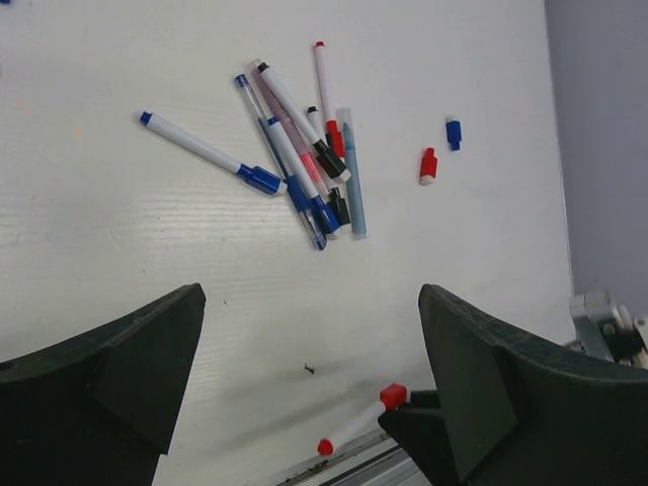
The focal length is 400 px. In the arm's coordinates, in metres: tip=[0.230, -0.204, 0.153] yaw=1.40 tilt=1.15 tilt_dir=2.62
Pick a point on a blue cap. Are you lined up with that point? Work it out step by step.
Blue cap: pixel (261, 179)
Spot straight below the gripper: (185, 297)
Gap right in the image ≈ 0.048 m
Gap up in the image ≈ 0.086 m
Image right, in the arm's axes = (cos(yaw), sin(yaw)) = (cos(1.40), sin(1.40)) = (0.170, 0.985)
Image up, in the arm's axes = (-sin(yaw), cos(yaw)) = (-0.985, 0.170)
Move = gap right × image right + gap up × image up = 0.048 × (0.170, 0.985) + 0.086 × (-0.985, 0.170) = (-0.077, 0.062) m
New position = tip + move = (0.230, -0.204) + (-0.077, 0.062) = (0.153, -0.142) m
Length of the move = √((-0.077)² + 0.062²) = 0.099 m
Lined up (within 0.02 m)? 0.099 ≥ 0.02, so no
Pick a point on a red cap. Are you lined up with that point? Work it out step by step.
Red cap: pixel (325, 450)
Spot straight below the gripper: (185, 297)
Gap right in the image ≈ 0.112 m
Gap up in the image ≈ -0.119 m
Image right, in the arm's axes = (cos(yaw), sin(yaw)) = (cos(1.40), sin(1.40)) = (0.170, 0.985)
Image up, in the arm's axes = (-sin(yaw), cos(yaw)) = (-0.985, 0.170)
Move = gap right × image right + gap up × image up = 0.112 × (0.170, 0.985) + (-0.119) × (-0.985, 0.170) = (0.136, 0.090) m
New position = tip + move = (0.230, -0.204) + (0.136, 0.090) = (0.366, -0.114) m
Length of the move = √(0.136² + 0.090²) = 0.163 m
Lined up (within 0.02 m)? 0.163 ≥ 0.02, so no
